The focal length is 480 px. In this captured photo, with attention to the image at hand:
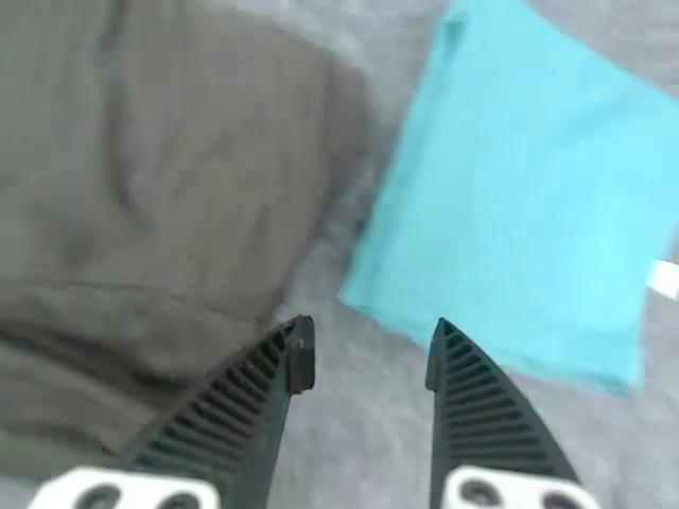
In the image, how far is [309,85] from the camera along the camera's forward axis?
219mm

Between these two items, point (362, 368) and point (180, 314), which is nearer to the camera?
point (180, 314)

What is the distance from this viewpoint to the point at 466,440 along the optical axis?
0.09 m

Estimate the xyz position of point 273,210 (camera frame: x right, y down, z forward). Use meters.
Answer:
(-0.035, -0.020, 0.217)

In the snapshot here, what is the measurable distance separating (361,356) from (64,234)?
0.14 metres

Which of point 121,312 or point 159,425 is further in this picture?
point 121,312

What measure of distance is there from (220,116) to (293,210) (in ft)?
0.17

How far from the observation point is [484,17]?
0.21m

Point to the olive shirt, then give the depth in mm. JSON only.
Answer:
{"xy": [160, 159], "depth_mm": 202}

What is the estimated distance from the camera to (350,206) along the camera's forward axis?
0.744 feet

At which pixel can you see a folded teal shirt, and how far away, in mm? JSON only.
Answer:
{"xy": [530, 180], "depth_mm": 218}

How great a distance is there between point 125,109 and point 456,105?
5.49 inches

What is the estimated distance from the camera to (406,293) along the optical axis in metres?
0.20

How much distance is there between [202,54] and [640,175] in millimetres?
212

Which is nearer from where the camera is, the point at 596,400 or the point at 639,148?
the point at 639,148

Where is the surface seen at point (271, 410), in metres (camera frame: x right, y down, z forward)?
(-0.017, 0.033, 0.102)

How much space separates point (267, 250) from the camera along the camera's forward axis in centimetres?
21.6

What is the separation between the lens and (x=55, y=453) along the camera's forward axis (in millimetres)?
195

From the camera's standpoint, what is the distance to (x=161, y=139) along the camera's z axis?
202mm
